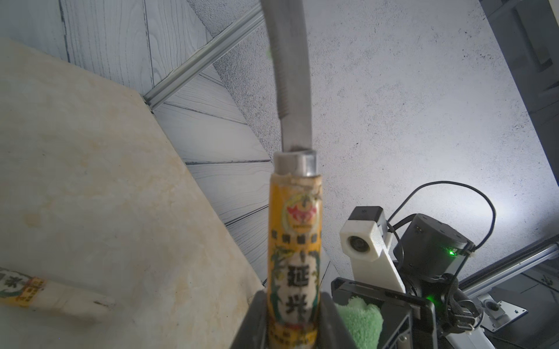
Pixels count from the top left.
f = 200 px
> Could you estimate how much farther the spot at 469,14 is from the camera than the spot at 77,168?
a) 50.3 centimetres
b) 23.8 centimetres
b
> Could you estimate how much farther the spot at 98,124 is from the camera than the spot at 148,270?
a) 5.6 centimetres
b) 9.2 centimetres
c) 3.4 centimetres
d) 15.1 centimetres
a
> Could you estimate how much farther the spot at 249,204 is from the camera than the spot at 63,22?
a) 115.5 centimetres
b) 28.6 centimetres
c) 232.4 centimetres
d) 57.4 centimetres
b
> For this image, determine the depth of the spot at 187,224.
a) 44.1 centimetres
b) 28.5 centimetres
a
